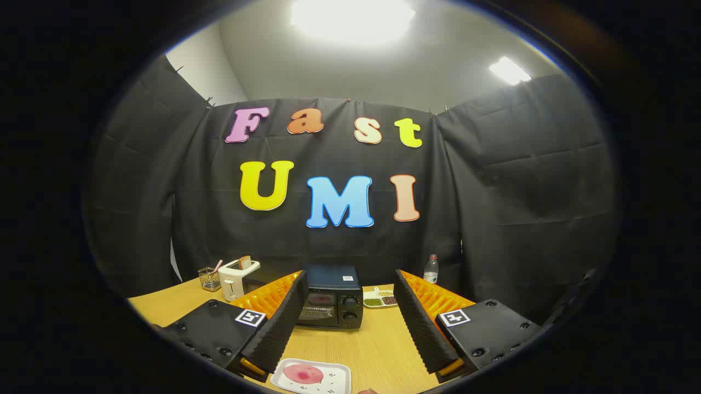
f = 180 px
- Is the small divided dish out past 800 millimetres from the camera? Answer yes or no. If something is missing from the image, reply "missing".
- No
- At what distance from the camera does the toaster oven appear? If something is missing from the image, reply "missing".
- 402 millimetres
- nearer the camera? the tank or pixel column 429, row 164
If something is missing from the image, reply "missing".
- missing
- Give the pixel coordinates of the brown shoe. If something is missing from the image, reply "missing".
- missing
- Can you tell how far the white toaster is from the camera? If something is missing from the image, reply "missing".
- 464 millimetres
